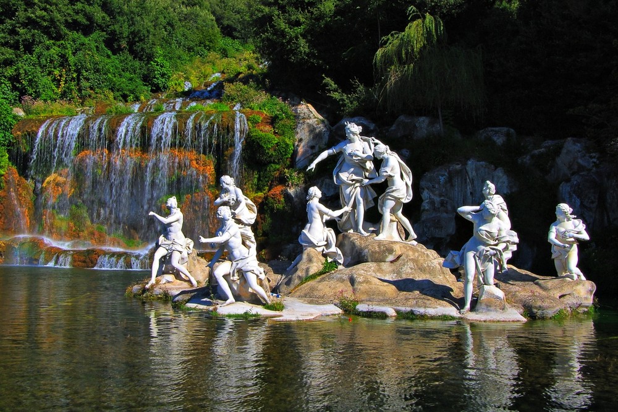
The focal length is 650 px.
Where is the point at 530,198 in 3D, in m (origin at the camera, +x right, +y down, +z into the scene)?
(7.43, -0.24, 21.75)

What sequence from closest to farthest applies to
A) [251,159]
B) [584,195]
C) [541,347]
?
1. [541,347]
2. [584,195]
3. [251,159]

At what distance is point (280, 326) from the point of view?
1112 centimetres

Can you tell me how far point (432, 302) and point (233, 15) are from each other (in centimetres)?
4728

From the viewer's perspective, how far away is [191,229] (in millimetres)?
25906

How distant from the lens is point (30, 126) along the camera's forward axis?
2844 centimetres

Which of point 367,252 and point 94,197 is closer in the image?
point 367,252

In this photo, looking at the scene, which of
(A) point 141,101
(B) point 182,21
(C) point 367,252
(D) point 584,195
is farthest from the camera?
(B) point 182,21

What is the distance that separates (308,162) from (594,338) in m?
16.1

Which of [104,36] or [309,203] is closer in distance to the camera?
[309,203]

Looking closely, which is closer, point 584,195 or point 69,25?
point 584,195

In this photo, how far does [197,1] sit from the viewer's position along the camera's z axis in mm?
58031

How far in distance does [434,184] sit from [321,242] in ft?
27.2

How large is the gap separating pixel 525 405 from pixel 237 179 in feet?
65.2

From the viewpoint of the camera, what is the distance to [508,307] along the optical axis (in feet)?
41.4

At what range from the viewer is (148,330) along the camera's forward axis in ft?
35.9

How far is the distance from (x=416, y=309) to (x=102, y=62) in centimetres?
3252

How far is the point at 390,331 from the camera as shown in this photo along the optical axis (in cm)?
1096

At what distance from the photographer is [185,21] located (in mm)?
51562

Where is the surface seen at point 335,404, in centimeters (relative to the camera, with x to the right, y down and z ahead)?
(29, 216, 707)

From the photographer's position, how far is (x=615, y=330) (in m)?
11.6

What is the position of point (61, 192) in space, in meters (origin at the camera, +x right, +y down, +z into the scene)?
(-10.44, -0.59, 27.38)

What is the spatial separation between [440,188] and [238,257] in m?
11.6
